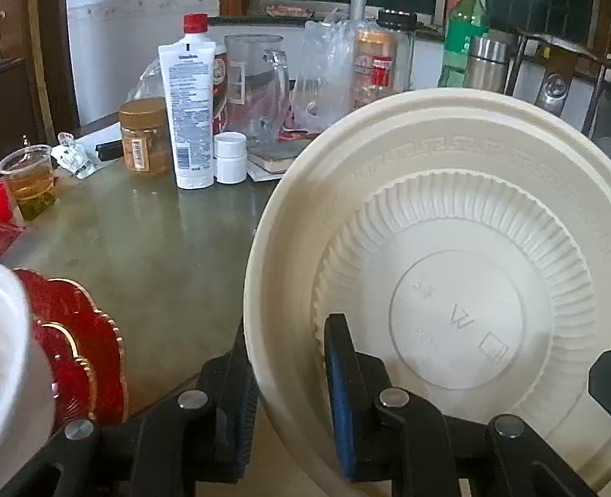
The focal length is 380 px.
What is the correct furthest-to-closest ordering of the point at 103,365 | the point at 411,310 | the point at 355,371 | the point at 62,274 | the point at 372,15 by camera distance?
1. the point at 372,15
2. the point at 62,274
3. the point at 103,365
4. the point at 411,310
5. the point at 355,371

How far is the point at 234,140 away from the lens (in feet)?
1.272

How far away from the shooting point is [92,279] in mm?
304

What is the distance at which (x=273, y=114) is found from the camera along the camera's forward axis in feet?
1.526

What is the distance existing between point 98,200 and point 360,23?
0.407 metres

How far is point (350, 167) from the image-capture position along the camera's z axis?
127 mm

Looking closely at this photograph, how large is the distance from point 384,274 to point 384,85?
15.34 inches

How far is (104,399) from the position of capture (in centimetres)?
15.5

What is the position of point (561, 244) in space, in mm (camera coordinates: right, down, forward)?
(102, 0, 127)

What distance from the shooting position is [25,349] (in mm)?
112

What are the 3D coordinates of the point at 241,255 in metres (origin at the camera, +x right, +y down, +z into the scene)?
(-0.058, 0.007, 0.342)

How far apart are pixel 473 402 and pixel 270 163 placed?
0.349m

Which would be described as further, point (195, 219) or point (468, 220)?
point (195, 219)

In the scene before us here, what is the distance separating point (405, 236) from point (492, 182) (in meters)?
0.042

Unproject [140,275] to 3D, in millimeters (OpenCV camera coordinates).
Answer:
(-145, 25, 314)

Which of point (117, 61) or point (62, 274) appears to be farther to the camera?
point (117, 61)

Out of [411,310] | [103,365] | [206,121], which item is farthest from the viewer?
[206,121]

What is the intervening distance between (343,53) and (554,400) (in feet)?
1.511

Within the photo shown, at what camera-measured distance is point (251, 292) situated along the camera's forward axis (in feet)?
0.318

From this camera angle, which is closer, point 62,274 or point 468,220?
point 468,220

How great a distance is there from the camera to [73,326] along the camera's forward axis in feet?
0.607

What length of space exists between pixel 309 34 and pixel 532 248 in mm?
461

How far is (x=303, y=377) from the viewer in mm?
100
